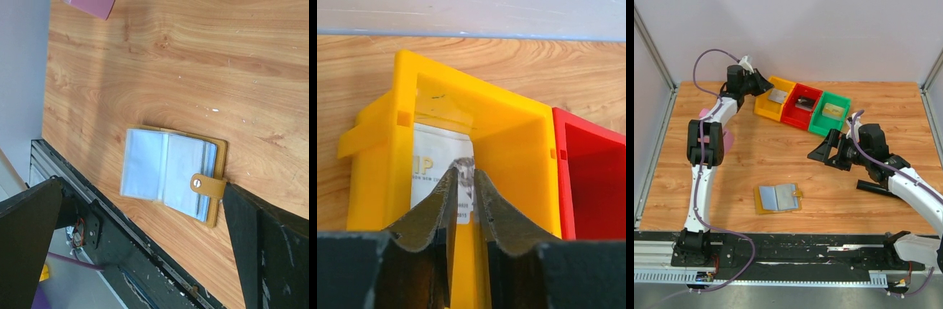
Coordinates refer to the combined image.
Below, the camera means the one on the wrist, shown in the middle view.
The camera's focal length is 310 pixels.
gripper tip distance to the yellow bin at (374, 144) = 5 cm
